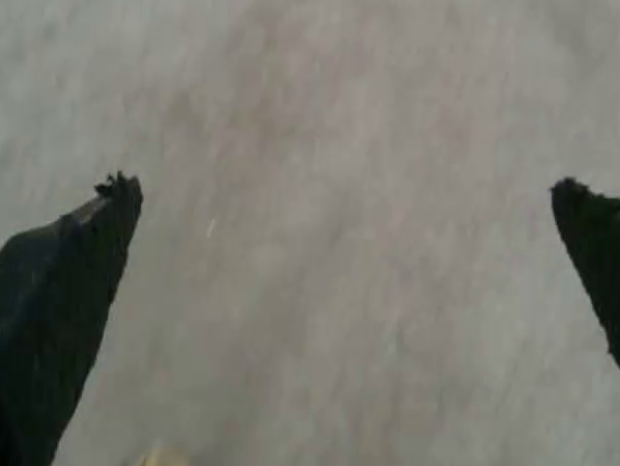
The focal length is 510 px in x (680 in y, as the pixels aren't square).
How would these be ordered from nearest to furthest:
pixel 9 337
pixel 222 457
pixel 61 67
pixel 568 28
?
1. pixel 9 337
2. pixel 222 457
3. pixel 61 67
4. pixel 568 28

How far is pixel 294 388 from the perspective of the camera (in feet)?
0.888

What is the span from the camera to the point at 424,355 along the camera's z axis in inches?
11.36

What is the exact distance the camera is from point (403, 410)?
277 mm

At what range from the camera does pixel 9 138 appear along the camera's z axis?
0.944 feet

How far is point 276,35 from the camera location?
0.344 meters

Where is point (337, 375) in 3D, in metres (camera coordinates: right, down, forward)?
(0.015, 0.058, 0.277)

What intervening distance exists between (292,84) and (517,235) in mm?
163

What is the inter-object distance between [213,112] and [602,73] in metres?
0.296

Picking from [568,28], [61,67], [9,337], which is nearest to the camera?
[9,337]

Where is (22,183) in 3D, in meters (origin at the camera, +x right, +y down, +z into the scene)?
(-0.162, -0.021, 0.281)

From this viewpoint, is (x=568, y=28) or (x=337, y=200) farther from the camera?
(x=568, y=28)

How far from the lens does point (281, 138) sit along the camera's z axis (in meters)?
0.318

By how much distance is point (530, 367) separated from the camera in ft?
0.975

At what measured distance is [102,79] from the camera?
31.0 centimetres

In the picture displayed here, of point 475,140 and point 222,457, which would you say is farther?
point 475,140

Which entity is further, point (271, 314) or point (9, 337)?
point (271, 314)

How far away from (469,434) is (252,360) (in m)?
0.121

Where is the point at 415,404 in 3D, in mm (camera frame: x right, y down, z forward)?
(57, 70, 279)

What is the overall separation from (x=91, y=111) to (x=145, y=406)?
13.8 centimetres

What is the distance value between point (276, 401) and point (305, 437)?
0.066 ft

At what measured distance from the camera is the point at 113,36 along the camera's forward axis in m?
0.322

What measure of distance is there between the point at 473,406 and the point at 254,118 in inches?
7.15
